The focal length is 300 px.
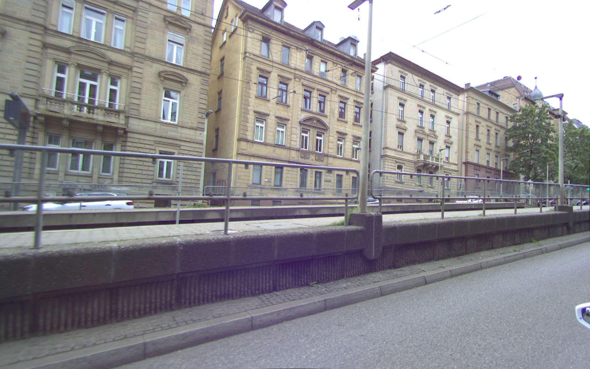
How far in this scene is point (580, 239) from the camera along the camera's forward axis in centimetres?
950

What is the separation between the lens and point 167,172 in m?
21.0

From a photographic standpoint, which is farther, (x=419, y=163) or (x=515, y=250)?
(x=419, y=163)

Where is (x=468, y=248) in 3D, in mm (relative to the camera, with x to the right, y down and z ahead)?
(3844, 1328, 6777)

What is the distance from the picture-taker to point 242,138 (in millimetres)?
23896

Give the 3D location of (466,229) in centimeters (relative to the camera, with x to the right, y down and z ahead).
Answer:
(373, 91, 666)

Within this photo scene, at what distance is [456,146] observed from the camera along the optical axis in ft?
145

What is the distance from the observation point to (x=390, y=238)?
5.12m

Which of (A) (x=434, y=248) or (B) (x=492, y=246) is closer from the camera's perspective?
(A) (x=434, y=248)

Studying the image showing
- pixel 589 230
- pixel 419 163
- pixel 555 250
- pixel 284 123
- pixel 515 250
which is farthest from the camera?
pixel 419 163

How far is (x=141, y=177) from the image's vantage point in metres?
19.9

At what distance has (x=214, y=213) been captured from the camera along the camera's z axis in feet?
38.0

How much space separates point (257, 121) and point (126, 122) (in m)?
9.67

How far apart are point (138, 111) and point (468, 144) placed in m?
42.3

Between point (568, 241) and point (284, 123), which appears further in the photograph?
point (284, 123)

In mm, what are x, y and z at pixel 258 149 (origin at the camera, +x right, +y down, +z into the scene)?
(-3166, -2933, 24686)

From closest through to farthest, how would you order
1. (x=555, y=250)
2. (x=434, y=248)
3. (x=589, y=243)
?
1. (x=434, y=248)
2. (x=555, y=250)
3. (x=589, y=243)

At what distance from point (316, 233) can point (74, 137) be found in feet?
66.6

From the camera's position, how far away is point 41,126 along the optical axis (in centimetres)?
1703

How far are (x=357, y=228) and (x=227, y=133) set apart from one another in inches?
889

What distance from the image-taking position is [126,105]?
19588 millimetres

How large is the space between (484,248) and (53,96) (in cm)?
2130

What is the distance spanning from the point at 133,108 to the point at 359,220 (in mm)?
19549
